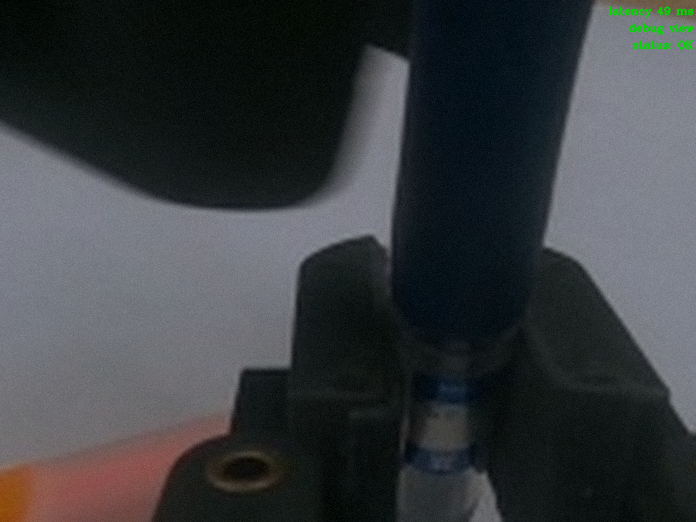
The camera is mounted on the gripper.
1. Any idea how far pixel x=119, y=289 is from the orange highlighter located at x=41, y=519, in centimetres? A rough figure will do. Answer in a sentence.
The distance separating pixel x=119, y=289 and the orange highlighter located at x=41, y=519 is roughly 11 centimetres.
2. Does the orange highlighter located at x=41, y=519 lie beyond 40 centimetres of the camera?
Nope
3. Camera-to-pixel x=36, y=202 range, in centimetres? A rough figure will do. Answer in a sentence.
By my estimate, pixel x=36, y=202 is 38 centimetres from the camera.
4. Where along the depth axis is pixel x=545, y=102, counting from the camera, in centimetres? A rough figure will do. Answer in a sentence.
In camera coordinates, pixel x=545, y=102 has a depth of 7 centimetres.
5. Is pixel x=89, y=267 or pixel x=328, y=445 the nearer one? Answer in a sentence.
Between pixel x=89, y=267 and pixel x=328, y=445, the one that comes first in depth is pixel x=328, y=445.
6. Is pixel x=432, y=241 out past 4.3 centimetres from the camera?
Yep
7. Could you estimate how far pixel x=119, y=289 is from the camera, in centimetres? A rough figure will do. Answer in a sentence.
The camera is separated from pixel x=119, y=289 by 32 centimetres.
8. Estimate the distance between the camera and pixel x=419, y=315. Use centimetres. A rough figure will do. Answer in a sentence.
Along the camera's viewing axis, pixel x=419, y=315 is 9 centimetres out.
